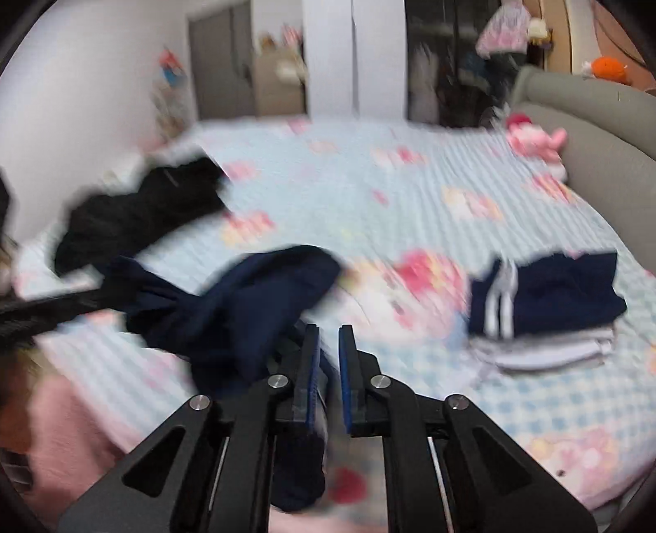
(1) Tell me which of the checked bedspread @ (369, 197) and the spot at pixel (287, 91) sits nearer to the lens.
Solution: The checked bedspread @ (369, 197).
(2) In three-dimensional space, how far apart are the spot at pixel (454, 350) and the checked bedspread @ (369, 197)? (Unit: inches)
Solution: 15.5 inches.
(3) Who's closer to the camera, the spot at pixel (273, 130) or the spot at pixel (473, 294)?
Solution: The spot at pixel (473, 294).
